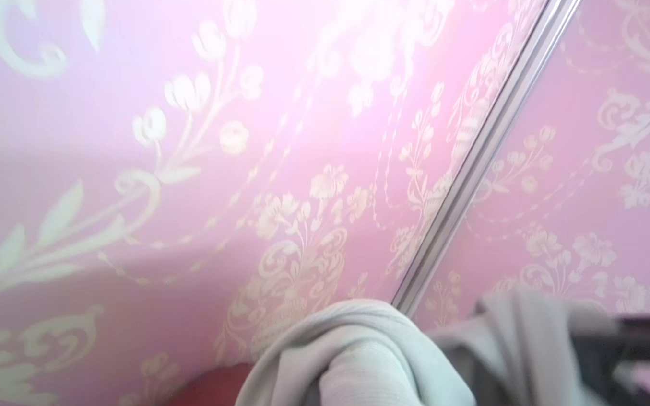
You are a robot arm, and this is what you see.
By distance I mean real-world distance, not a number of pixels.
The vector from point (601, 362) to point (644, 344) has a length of 1.5 cm.
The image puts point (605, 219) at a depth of 43.4 cm.
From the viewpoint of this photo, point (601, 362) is 11.8 cm away.
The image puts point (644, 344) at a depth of 11.1 cm.
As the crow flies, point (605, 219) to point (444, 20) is 35.5 cm.
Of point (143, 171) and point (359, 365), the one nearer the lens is point (359, 365).
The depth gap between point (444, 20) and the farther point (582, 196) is 13.1 cm.
